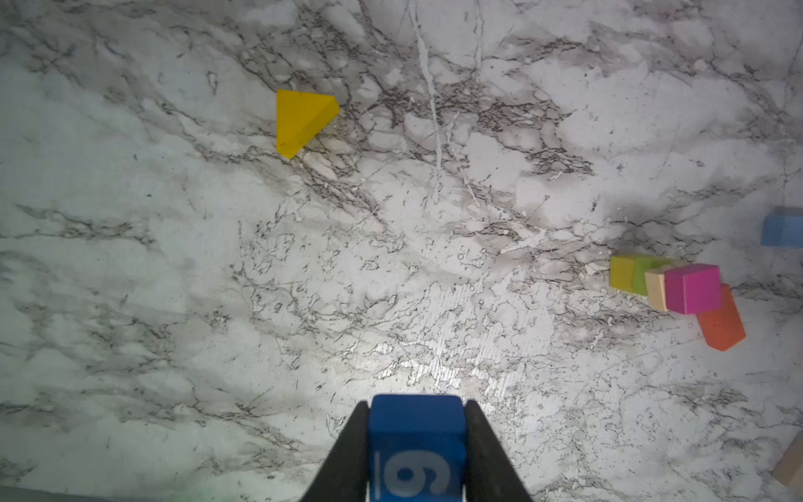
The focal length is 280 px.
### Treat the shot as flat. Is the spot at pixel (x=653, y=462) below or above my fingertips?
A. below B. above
A

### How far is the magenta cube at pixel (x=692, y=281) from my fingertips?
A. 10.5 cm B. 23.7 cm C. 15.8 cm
B

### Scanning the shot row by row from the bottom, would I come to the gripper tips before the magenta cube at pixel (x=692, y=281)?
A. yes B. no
A

